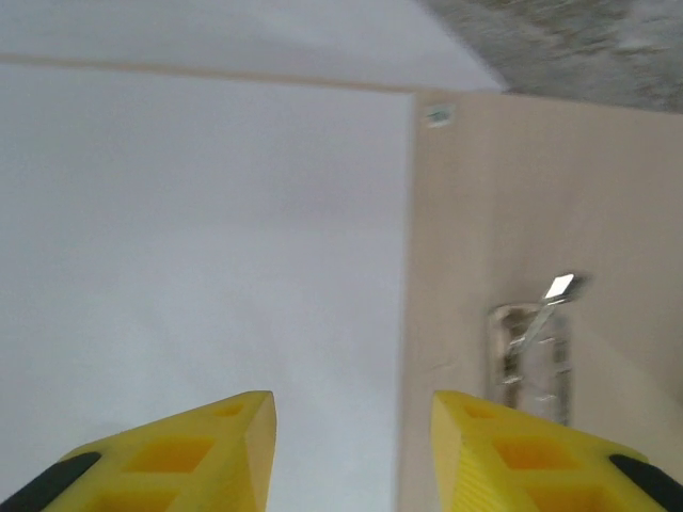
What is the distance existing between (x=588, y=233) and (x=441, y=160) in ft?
0.278

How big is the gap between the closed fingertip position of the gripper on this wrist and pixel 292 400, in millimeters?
114

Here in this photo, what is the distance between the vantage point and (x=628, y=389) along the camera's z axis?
21.2cm

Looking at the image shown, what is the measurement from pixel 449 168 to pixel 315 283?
8.7cm

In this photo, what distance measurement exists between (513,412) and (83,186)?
7.99 inches

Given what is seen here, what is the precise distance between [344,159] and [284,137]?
31 mm

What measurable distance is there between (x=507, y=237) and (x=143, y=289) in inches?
6.99

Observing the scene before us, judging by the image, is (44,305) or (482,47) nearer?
(44,305)

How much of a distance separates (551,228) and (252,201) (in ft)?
0.489

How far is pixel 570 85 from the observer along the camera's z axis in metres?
0.214

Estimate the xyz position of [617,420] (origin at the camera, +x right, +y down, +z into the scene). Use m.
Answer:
(0.138, 0.084, 0.211)

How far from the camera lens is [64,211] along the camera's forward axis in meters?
0.193

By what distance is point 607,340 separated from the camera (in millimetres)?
212

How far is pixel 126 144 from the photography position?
19.6 cm

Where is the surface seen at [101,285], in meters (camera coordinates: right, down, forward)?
(-0.114, 0.013, 0.193)

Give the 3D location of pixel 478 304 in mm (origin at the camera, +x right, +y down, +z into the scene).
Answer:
(65, 24, 207)

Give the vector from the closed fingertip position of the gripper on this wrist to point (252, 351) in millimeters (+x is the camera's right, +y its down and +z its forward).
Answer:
(-46, 10, 105)

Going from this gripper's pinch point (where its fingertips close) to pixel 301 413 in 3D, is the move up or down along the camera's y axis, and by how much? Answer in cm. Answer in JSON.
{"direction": "down", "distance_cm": 4.0}

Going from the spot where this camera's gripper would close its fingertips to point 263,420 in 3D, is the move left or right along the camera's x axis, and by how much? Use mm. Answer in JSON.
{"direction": "left", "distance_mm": 18}

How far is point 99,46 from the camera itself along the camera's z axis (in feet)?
0.644

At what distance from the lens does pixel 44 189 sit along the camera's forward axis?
19.3 cm

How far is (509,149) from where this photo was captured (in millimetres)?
210

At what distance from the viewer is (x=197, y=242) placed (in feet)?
0.647
